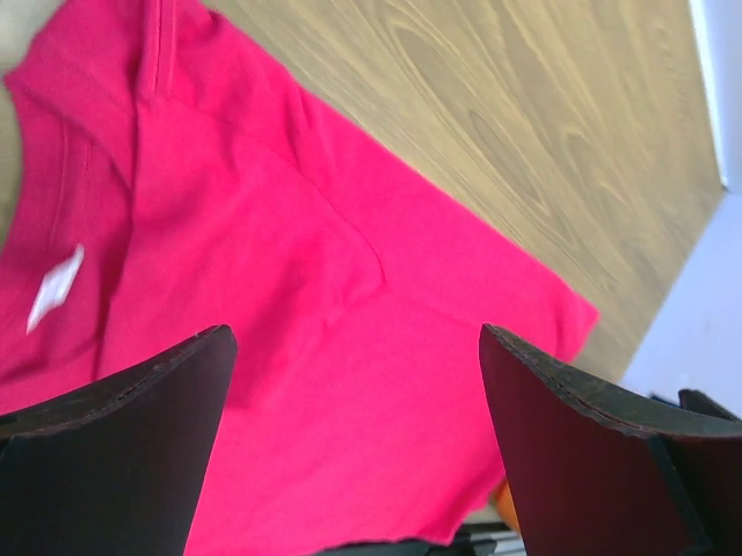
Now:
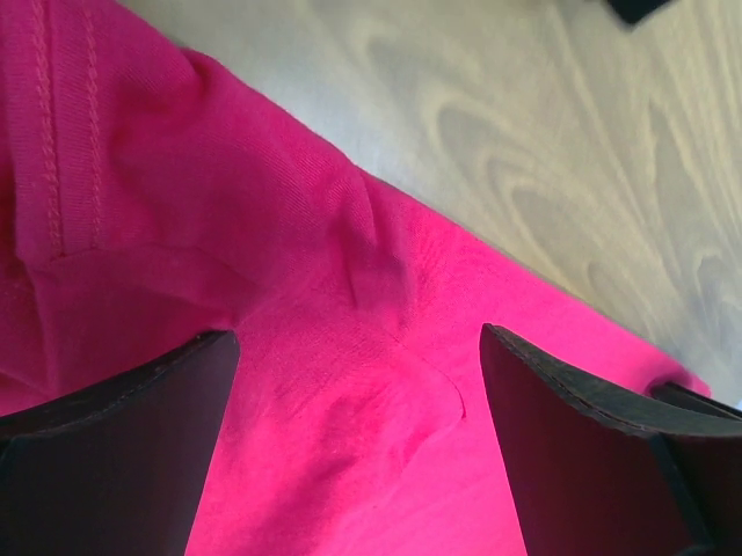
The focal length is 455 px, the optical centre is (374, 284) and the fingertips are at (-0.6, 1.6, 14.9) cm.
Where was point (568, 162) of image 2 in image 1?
[434, 16]
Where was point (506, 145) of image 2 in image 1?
out of view
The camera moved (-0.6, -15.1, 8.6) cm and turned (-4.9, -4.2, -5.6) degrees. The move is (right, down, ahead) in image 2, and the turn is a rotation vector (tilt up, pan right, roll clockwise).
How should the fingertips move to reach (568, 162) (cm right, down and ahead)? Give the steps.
Match in image 1: (434, 16)
Lens distortion: small
Without the rotation = (434, 16) rotated by (4.9, 4.2, 5.6) degrees = (503, -34)
Shift in y = -34 − 162 = -196 px
Pixels from centre = -34 − 284 = -318 px
Depth = (focal length × move down − pixels from centre × move ahead) ÷ shift = (455 × (-15.1) − (-318) × 8.6) ÷ (-196) = (-6870.5 − (-2734.8)) ÷ (-196) = -4135.7 ÷ (-196) = 21.1 cm
Right of the camera = (x − centre x) × depth ÷ focal length = (568 − 374) × 21.1 ÷ 455 = 9.0 cm
Down from the camera = (y − centre y) × depth ÷ focal length = (162 − 284) × 21.1 ÷ 455 = -5.7 cm
From the fingertips = (right, down, depth) − fingertips = (9.0, -5.7, 21.1) − (-0.6, 1.6, 14.9) = (9.6, -7.3, 6.2) cm
If I closed now, would that point be between the fingertips? no
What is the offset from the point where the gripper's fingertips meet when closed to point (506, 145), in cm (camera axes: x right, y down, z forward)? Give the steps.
Match in image 1: out of view, so can't triangulate
Depth by eye ≈ 17.9 cm
Right of the camera = (x − centre x) × depth ÷ focal length = (506 − 374) × 17.9 ÷ 455 = 5.2 cm
Down from the camera = (y − centre y) × depth ÷ focal length = (145 − 284) × 17.9 ÷ 455 = -5.5 cm
From the fingertips = (right, down, depth) − fingertips = (5.2, -5.5, 17.9) − (-0.6, 1.6, 14.9) = (5.8, -7.1, 3.0) cm
If I closed now, would that point be between the fingertips? no
